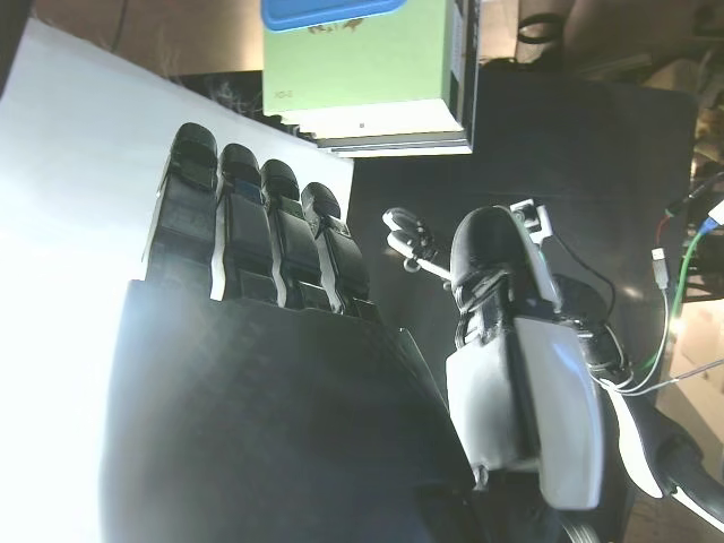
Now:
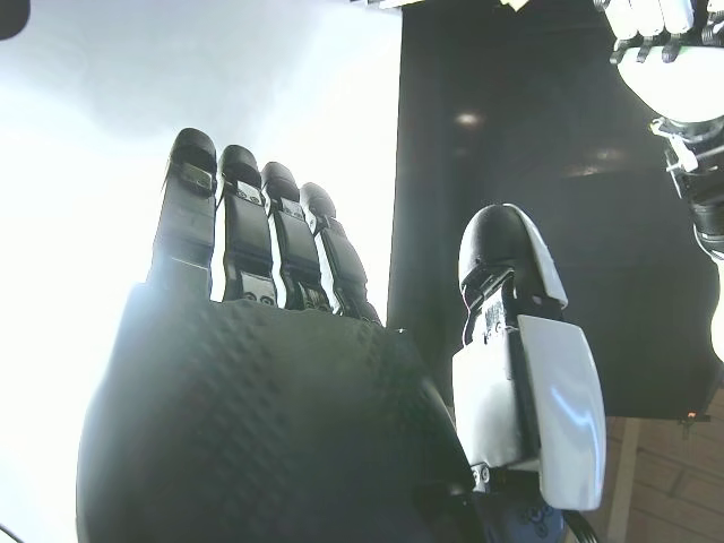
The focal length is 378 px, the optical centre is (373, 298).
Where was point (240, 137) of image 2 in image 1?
hidden
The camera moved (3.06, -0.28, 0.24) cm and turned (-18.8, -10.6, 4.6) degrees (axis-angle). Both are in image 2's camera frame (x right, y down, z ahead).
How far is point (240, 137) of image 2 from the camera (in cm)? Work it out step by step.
Same point in image 1: hidden, so can't triangulate
Depth ≈ 45.1 cm
